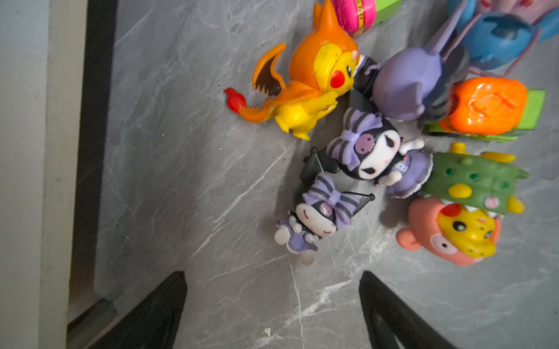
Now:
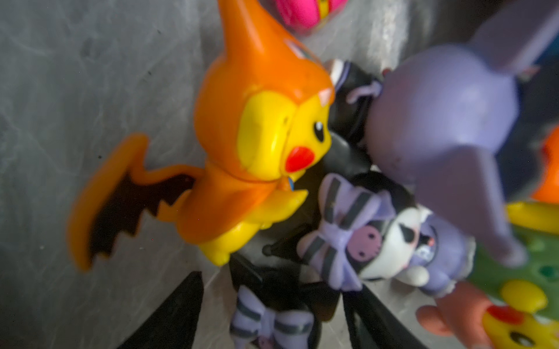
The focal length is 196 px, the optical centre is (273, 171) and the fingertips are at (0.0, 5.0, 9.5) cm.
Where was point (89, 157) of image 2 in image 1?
[213, 84]
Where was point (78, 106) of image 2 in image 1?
[218, 55]
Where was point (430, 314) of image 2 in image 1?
[405, 231]
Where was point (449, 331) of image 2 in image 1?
[418, 243]
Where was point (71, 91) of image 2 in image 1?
[218, 47]
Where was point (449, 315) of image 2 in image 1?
[416, 222]
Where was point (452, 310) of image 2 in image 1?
[419, 218]
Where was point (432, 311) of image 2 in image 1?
[409, 228]
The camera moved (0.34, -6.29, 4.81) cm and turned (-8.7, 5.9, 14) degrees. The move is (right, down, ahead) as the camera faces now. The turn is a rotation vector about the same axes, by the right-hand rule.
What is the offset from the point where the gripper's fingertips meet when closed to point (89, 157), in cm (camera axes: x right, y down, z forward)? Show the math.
Match in image 1: (213, 84)
Lens distortion: small, but non-square pixels can throw off triangulation
Depth ≈ 8.6 cm
Right of the camera = (x − centre x) × depth / focal length = (89 − 273) × 8.6 / 196 = -8.1 cm
Down from the camera = (y − centre y) × depth / focal length = (157 − 171) × 8.6 / 196 = -0.6 cm
Offset = (right, down, depth) − fingertips = (-8.1, -0.6, 8.6) − (0.0, 5.0, 9.5) = (-8.1, -5.6, -0.9) cm
Is that point where the fingertips would close? no
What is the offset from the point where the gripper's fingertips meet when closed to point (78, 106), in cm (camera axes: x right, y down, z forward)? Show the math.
Match in image 1: (218, 55)
Lens distortion: small, but non-square pixels can throw off triangulation
Depth ≈ 8.0 cm
Right of the camera ≈ -8.0 cm
Down from the camera ≈ -2.5 cm
Offset = (right, down, depth) − fingertips = (-8.0, -2.5, 8.0) − (0.0, 5.0, 9.5) = (-8.0, -7.5, -1.5) cm
Is that point where the fingertips would close? no
